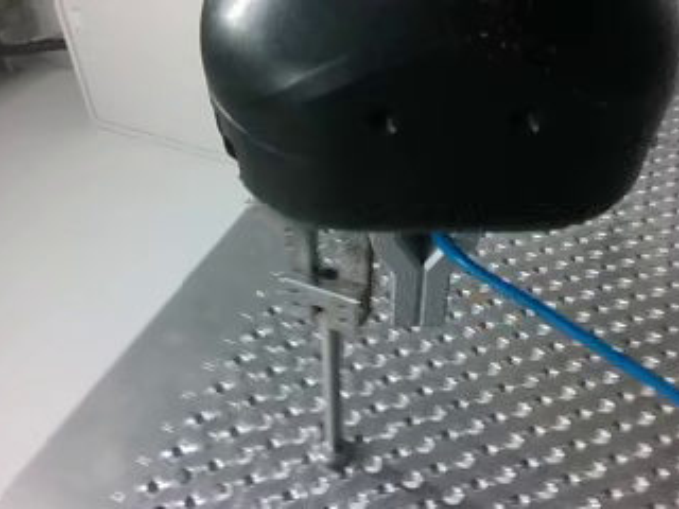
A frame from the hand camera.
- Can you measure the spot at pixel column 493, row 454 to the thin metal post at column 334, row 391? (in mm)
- The distance is about 96 millimeters.
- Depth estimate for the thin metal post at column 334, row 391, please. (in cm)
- Estimated at 28.0 centimeters.
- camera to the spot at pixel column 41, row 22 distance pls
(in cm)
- Approximately 193.1 centimeters.
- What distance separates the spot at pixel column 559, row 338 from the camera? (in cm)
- Approximately 37.1 centimeters.
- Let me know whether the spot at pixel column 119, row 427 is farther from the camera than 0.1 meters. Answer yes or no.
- yes
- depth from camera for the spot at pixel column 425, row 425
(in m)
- Close to 0.329 meters.
